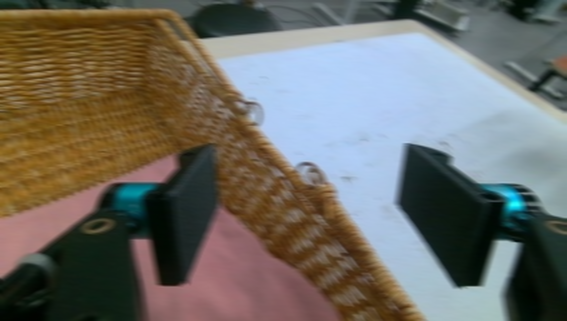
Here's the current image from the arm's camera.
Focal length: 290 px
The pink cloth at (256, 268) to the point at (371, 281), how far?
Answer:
About 3.4 inches.
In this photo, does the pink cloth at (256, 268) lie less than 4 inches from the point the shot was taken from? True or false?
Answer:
False.
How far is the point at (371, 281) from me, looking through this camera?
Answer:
About 6.6 inches.
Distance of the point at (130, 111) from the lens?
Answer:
About 11.5 inches.
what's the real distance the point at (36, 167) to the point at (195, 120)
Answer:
About 5.1 inches.
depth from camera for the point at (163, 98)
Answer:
About 11.4 inches.
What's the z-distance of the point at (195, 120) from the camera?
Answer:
About 10.2 inches.
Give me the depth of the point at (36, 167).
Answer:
About 9.1 inches.
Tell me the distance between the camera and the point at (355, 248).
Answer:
About 6.7 inches.
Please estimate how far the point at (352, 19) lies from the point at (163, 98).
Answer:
About 96.9 inches.
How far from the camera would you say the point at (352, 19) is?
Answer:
About 93.8 inches.
